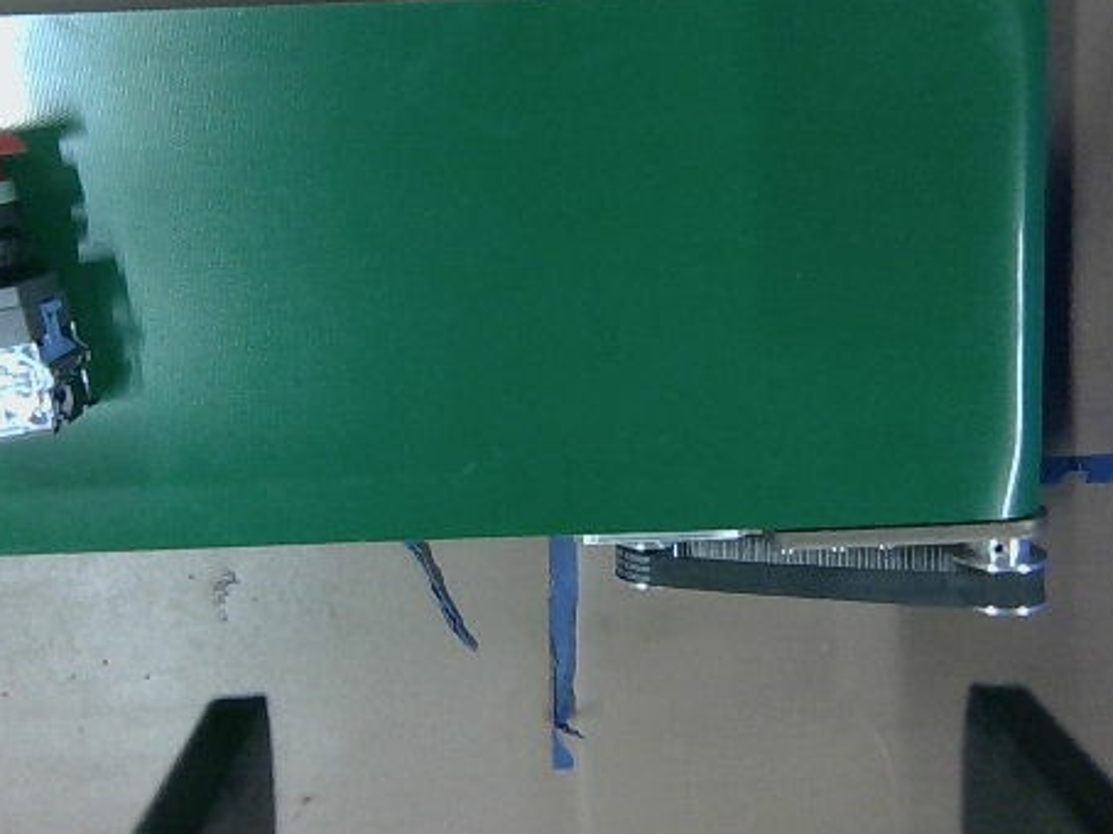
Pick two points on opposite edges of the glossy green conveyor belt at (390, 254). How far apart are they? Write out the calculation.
Actual size ~ 14.7 cm
Endpoints: (383, 5), (399, 535)
Size in the image = sqrt((399 - 383)**2 + (535 - 5)**2) = 530 px
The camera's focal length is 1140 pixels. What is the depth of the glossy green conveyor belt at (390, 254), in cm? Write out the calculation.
Distance from the camera = focal length * actual size / size in the image = 1140 * 14.7 / 530 = 31.6 cm
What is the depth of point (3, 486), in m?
0.323
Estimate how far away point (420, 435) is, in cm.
32.1
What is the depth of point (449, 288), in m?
0.317
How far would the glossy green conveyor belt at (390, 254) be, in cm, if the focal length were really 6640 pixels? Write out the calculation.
Distance from the camera = focal length * actual size / size in the image = 6640 * 14.7 / 530 = 184.2 cm
